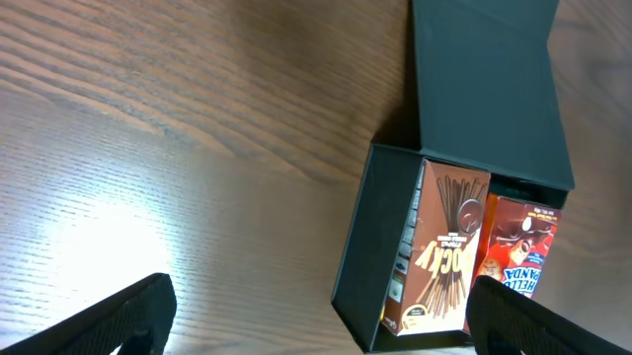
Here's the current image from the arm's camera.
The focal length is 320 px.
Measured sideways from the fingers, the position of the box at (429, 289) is 0.095 metres right.
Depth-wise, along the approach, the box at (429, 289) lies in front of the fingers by 0.134 metres.
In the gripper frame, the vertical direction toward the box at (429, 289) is down.
